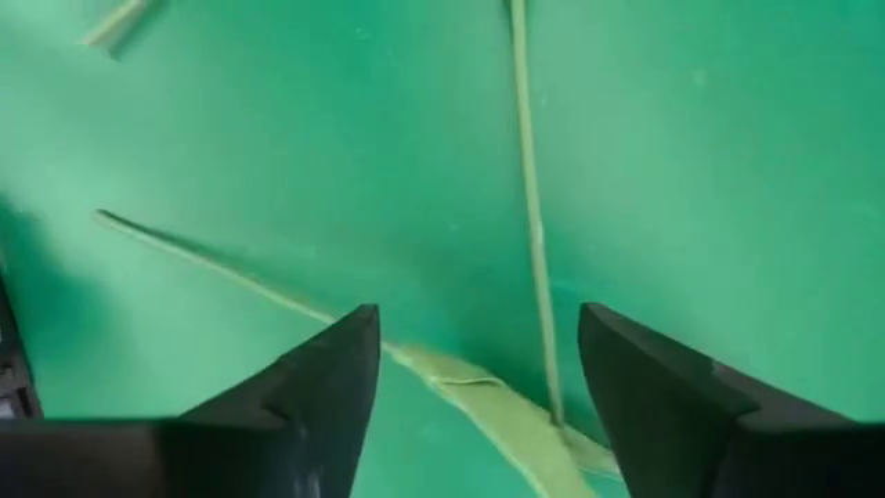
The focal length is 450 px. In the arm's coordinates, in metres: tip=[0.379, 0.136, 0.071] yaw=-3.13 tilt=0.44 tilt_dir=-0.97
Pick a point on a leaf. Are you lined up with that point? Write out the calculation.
Leaf: pixel (491, 401)
Spot straight below the gripper: (512, 292)
Offset right in the image ≈ -0.006 m
Offset up in the image ≈ -0.041 m
Image right, in the arm's axes = (cos(yaw), sin(yaw)) = (cos(-3.13), sin(-3.13)) = (-1.000, -0.012)
Image up, in the arm's axes = (-sin(yaw), cos(yaw)) = (0.012, -1.000)
Move = offset right × image right + offset up × image up = -0.006 × (-1.000, -0.012) + (-0.041) × (0.012, -1.000) = (0.006, 0.041) m
New position = tip + move = (0.379, 0.136) + (0.006, 0.041) = (0.385, 0.177) m
Distance to move = √(0.006² + 0.041²) = 0.041 m
Lined up (within 0.02 m)? 0.041 ≥ 0.02, so no
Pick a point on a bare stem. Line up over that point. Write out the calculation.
Bare stem: pixel (530, 208)
Spot straight below the gripper: (512, 292)
Offset right in the image ≈ 0.007 m
Offset up in the image ≈ 0.033 m
Image right, in the arm's axes = (cos(yaw), sin(yaw)) = (cos(-3.13), sin(-3.13)) = (-1.000, -0.012)
Image up, in the arm's axes = (-sin(yaw), cos(yaw)) = (0.012, -1.000)
Move = offset right × image right + offset up × image up = 0.007 × (-1.000, -0.012) + 0.033 × (0.012, -1.000) = (-0.007, -0.033) m
New position = tip + move = (0.379, 0.136) + (-0.007, -0.033) = (0.372, 0.103) m
Distance to move = √((-0.007)² + (-0.033)²) = 0.034 m
Lined up before moving (within 0.02 m)? 0.034 ≥ 0.02, so no
